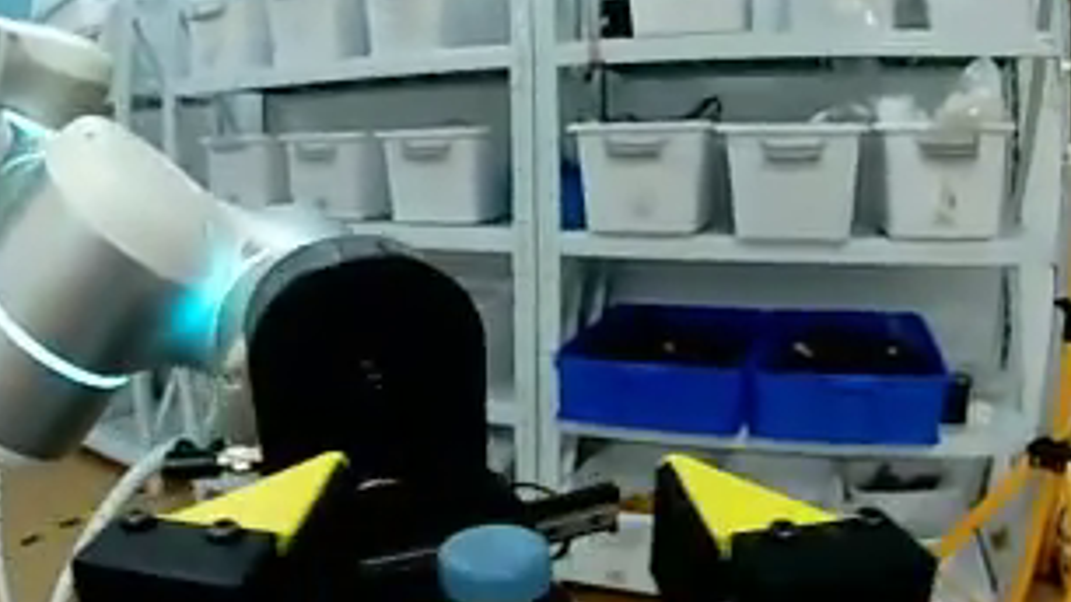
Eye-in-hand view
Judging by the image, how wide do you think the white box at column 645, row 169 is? 0.8 ft
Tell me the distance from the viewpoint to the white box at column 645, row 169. 4.9 ft
